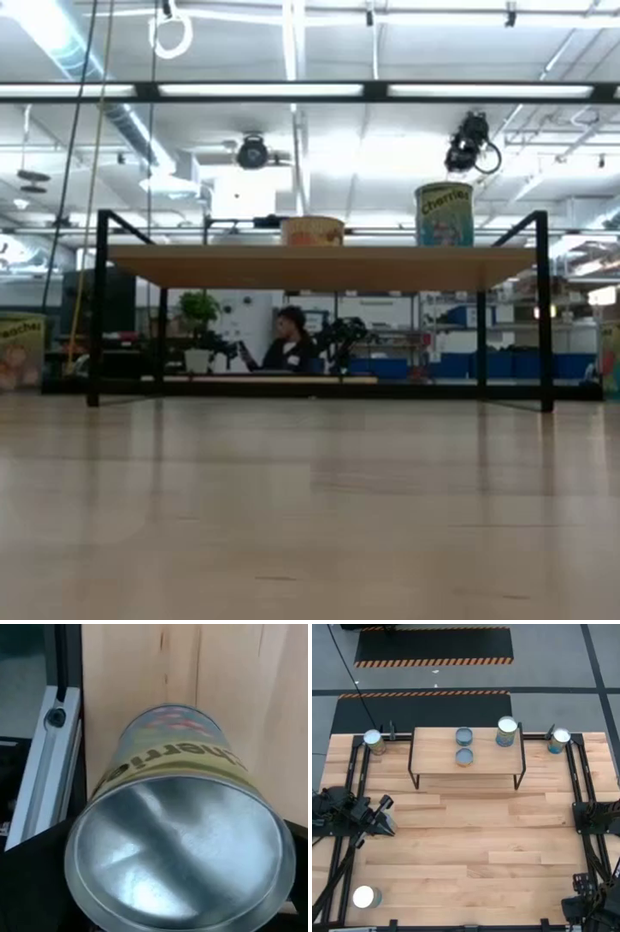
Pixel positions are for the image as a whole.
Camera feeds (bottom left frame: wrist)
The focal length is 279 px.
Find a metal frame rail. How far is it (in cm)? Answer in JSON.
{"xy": [47, 770], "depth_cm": 13.9}
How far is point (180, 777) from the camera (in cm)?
7.4
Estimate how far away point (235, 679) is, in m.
0.145
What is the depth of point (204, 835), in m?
0.089
